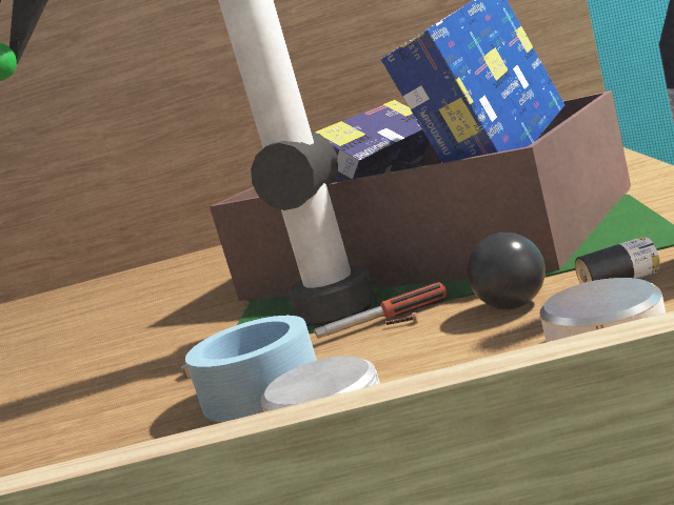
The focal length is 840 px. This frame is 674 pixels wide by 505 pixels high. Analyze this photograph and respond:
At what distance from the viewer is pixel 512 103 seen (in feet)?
2.85

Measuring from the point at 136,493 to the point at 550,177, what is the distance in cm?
55.2

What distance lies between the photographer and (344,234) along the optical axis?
0.90 meters

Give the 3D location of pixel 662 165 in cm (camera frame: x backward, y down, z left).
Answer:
(-110.2, -11.4, -42.7)

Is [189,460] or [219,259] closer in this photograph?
[189,460]

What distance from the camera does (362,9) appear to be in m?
1.34

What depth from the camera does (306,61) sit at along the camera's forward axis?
1361 mm

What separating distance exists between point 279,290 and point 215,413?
325 millimetres

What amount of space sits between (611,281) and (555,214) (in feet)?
0.60

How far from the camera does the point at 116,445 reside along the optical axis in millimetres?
678

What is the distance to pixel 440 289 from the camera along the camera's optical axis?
79.5cm

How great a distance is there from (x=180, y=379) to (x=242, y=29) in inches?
13.11

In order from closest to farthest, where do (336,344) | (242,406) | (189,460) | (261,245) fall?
(189,460), (242,406), (336,344), (261,245)

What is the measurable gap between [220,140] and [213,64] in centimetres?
12.3

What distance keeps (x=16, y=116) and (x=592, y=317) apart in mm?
1121

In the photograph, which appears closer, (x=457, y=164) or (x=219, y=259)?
(x=457, y=164)

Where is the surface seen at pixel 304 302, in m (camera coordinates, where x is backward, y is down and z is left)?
(-0.827, 0.049, 0.032)

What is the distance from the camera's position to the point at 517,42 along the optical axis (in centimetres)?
92.8

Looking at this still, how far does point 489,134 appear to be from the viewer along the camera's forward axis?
0.81 m

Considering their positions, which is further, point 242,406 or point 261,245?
point 261,245

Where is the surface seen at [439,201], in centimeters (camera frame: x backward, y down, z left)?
(-83.3, -5.1, -10.2)

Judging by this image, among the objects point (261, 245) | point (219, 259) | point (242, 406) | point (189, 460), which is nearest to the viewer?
point (189, 460)

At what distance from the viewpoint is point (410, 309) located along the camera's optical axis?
0.79m
